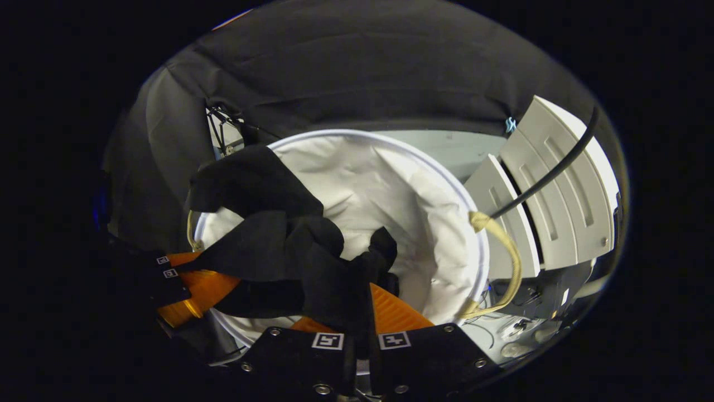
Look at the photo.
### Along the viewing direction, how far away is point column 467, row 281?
about 16 centimeters

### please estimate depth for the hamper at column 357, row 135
about 26 centimeters

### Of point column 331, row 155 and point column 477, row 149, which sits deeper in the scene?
point column 477, row 149

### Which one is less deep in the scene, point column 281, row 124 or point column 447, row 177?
point column 447, row 177

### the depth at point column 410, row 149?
about 24 centimeters

